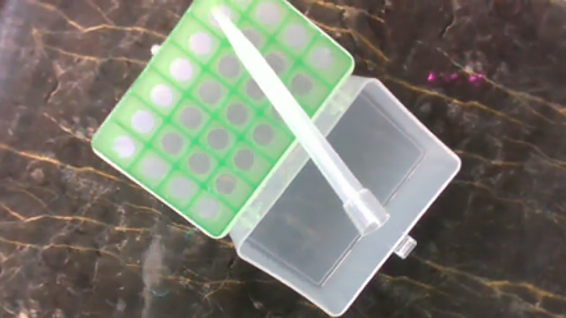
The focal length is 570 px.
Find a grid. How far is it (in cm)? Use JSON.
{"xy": [195, 136], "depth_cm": 31.0}
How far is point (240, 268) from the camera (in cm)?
45.3
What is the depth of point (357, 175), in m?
0.444
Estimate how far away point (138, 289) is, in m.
0.450
